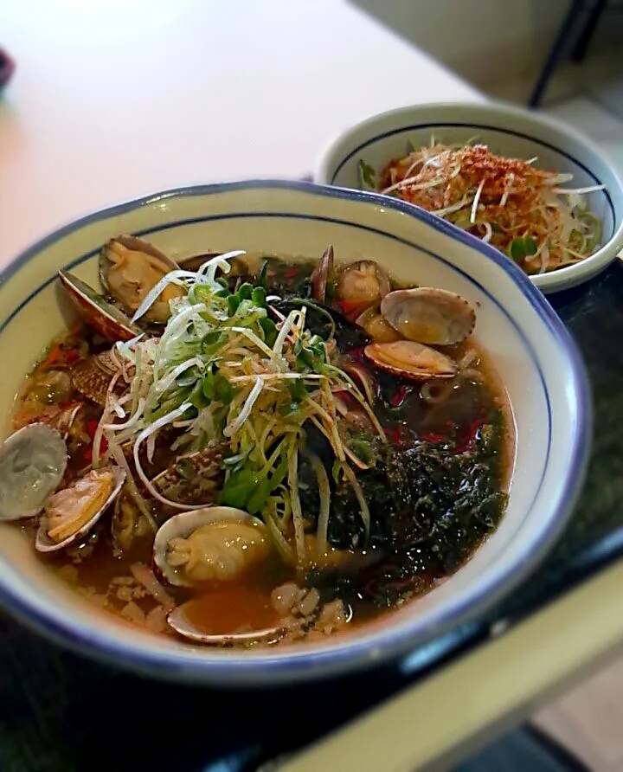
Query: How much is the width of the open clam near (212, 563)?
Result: Approximately 35 mm.
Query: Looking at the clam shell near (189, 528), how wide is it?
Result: Approximately 33 mm.
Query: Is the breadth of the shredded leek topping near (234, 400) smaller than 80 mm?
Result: No.
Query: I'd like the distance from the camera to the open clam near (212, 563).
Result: Approximately 400 mm.
